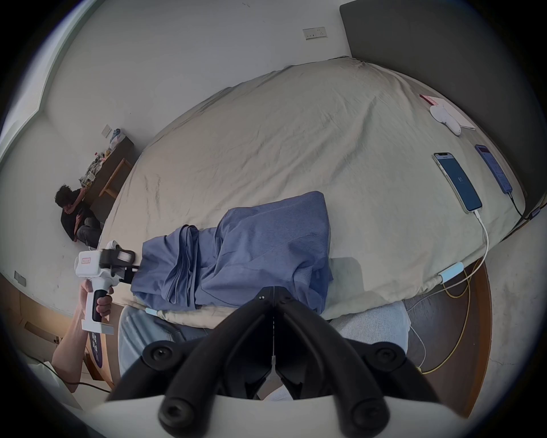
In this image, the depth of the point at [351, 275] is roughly 18.6 centimetres.
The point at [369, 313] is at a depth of 15.3 centimetres.
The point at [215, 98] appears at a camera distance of 90.0 centimetres.
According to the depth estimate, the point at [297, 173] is 29.7 centimetres from the camera.
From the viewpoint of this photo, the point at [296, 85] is 56.4 centimetres away.
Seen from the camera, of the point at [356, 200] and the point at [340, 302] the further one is the point at [356, 200].
